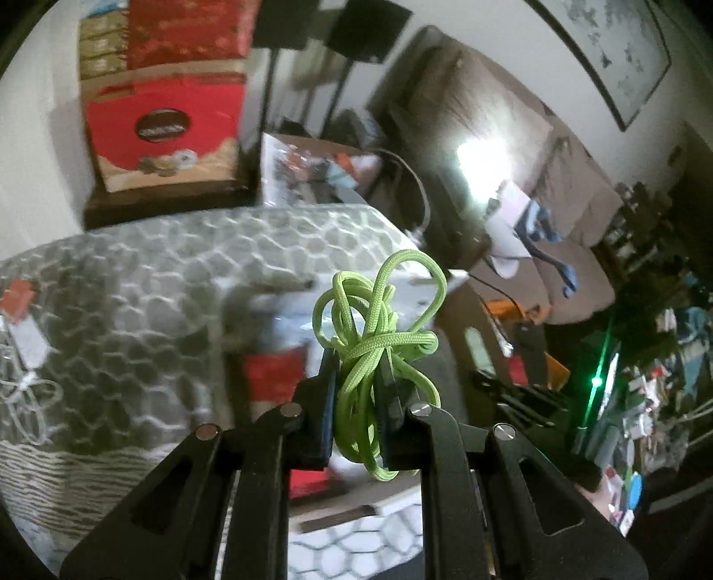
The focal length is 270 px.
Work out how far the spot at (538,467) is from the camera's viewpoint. approx. 4.8 centimetres
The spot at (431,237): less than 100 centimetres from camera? yes
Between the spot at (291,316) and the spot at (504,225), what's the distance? approx. 75.4 centimetres
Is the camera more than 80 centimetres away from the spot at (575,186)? yes
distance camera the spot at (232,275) approx. 25.7 centimetres
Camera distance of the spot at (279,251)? approx. 29.2 centimetres
